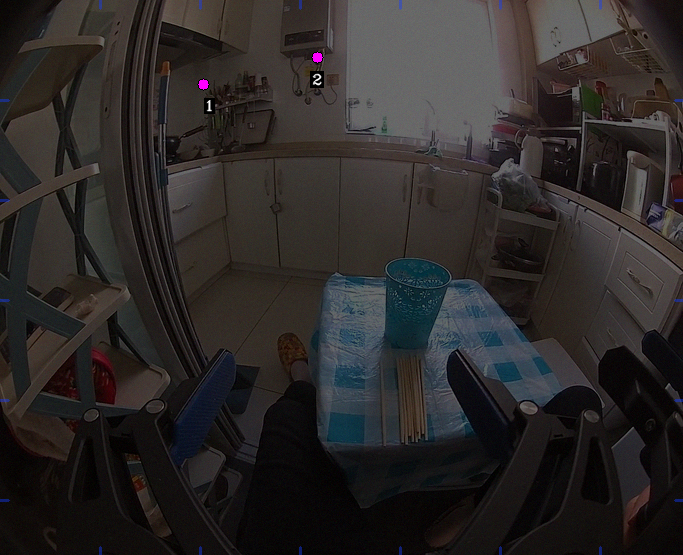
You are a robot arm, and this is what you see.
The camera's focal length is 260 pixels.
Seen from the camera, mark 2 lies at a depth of 132cm.
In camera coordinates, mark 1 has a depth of 142cm.
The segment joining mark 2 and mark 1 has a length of 91cm.
